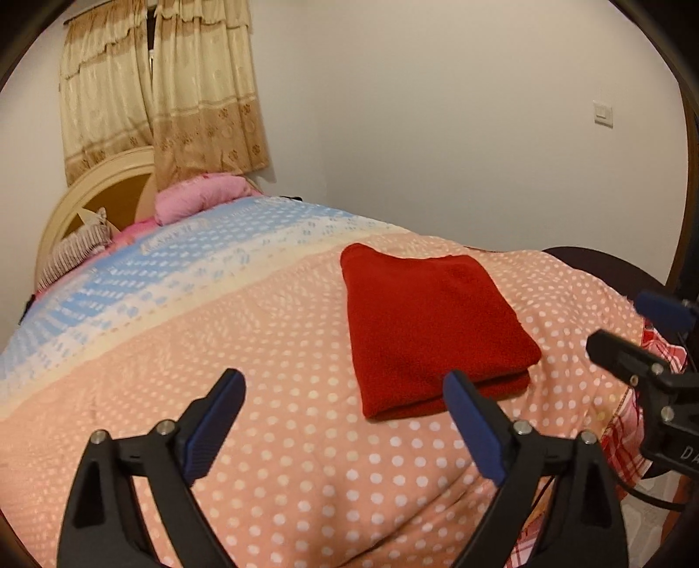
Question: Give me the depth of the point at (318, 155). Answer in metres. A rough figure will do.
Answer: The point at (318, 155) sits about 2.01 metres away.

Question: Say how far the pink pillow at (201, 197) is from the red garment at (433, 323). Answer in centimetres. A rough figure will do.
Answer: It comes to 135 centimetres.

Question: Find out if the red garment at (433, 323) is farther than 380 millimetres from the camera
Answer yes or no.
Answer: No.

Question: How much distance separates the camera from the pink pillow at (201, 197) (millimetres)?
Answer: Its depth is about 1187 millimetres.

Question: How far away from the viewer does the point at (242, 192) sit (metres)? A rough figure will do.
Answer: 1.32 metres from the camera.

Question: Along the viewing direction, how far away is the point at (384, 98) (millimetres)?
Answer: Estimated at 1269 millimetres.

